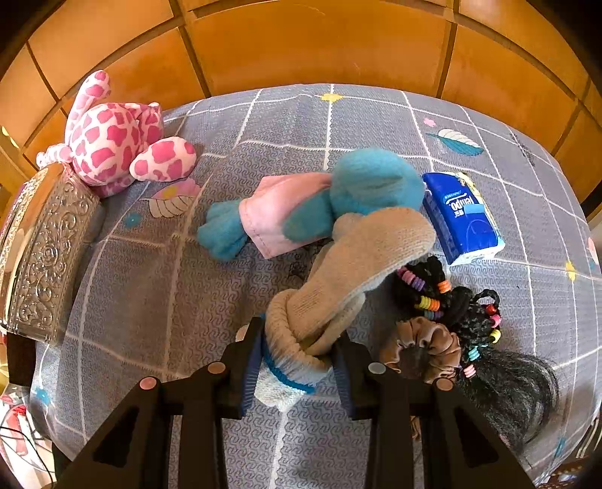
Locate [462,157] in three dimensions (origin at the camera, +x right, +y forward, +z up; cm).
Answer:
(18.5, 18.8, 11.6)

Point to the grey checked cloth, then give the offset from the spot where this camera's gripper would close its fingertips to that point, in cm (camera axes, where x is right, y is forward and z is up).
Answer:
(169, 301), offset (-9.5, 2.4, 0.7)

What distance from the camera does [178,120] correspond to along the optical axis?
259mm

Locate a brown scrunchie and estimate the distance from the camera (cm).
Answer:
(429, 350), 10.8 cm

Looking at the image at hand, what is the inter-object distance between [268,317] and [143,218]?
0.591 ft

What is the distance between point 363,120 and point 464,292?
207 millimetres

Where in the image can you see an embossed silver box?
[45,245]

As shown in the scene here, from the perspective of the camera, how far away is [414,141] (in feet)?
0.655

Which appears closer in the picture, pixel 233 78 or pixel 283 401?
pixel 283 401

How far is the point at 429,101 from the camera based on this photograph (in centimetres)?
23.7

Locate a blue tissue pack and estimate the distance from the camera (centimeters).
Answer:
(461, 214), 13.5 centimeters

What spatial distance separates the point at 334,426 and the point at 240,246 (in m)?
0.133

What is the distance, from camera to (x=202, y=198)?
19.0 cm

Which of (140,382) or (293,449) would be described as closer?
(140,382)

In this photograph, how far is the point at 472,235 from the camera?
0.129 m

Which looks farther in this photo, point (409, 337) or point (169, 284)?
point (169, 284)

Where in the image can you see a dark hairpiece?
(508,388)

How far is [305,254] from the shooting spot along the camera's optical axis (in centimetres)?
15.9

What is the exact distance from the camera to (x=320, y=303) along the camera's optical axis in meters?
0.093

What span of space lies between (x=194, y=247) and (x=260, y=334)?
0.104m

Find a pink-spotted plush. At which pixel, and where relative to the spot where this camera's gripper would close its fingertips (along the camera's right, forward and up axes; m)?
[113,143], offset (-0.172, 0.015, 0.148)

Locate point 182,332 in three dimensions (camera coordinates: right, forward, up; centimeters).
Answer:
(-7.9, 14.3, -4.9)

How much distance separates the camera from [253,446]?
111 mm
